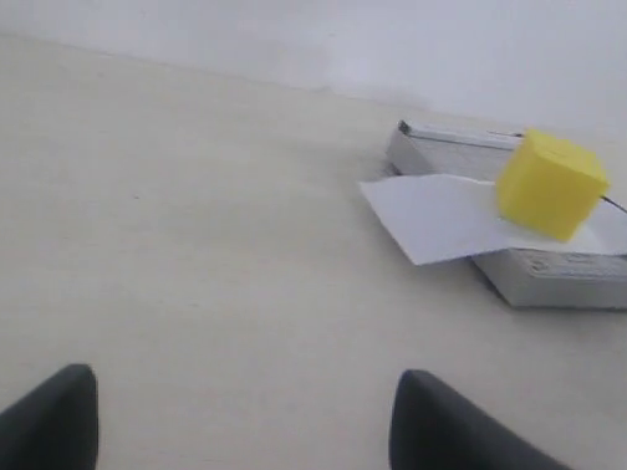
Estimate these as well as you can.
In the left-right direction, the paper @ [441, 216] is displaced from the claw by 0.16 metres right.
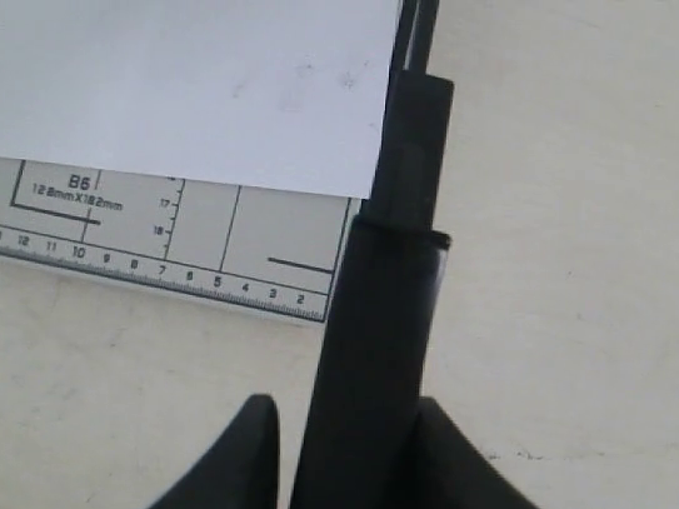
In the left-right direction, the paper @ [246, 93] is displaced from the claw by 0.03 metres left.
